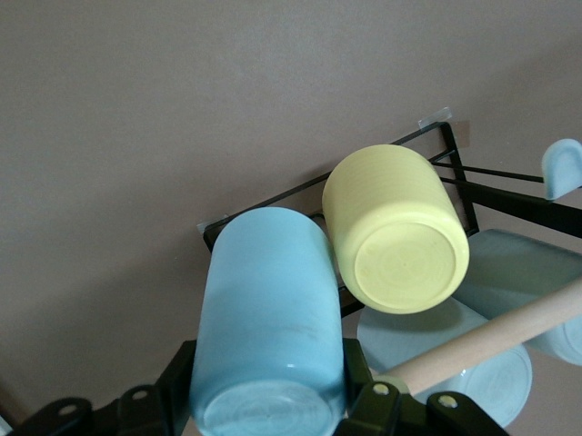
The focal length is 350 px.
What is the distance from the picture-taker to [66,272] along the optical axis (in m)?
0.290

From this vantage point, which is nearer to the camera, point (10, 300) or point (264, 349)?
point (264, 349)

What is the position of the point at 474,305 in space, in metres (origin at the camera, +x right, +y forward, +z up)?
(0.113, 0.220, -0.053)

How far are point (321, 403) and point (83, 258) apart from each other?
0.248 metres

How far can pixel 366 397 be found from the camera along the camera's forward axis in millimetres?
109

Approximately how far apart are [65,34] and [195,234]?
0.171 meters

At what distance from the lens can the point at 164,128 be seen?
0.273 meters

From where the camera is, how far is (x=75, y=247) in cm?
28.5

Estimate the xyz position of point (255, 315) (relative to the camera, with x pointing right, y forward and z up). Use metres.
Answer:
(-0.015, 0.136, -0.036)

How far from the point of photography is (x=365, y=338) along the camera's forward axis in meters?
0.236

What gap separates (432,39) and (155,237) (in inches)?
11.08

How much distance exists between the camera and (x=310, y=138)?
0.292m

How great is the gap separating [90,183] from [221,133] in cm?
11.0

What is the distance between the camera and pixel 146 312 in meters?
0.309

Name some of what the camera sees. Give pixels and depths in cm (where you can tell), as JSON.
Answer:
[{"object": "small black wire-frame rack", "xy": [455, 177]}, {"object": "light wooden rod", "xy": [491, 341], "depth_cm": 15.7}, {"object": "light blue tapered plastic cup", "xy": [265, 337], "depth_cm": 12.8}]

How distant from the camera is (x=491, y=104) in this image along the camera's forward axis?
308mm

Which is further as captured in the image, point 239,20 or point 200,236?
point 200,236

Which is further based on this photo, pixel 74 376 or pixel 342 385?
pixel 74 376
